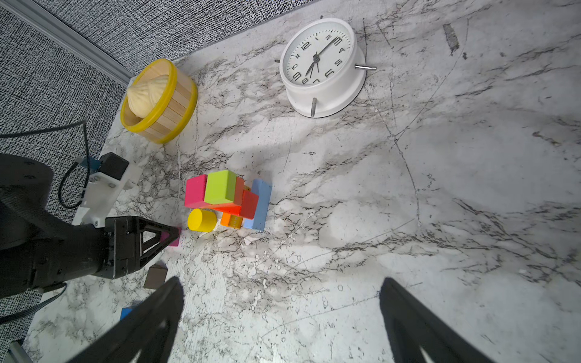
(1) Based on this wrist cam shot, is the tower at column 226, row 197 left of where the TCP is now?
Solution: Yes.
(2) Based on this wrist cam shot, is the pink cube at column 175, row 231 left of where the TCP is now?
Solution: Yes.
(3) How deep is the pink cube at column 175, row 231 relative to the fingertips, in the gripper's pointing direction?
Solution: 19.9 cm.
(4) how far ahead along the gripper direction is the tower at column 226, row 197
Solution: 11.5 cm.
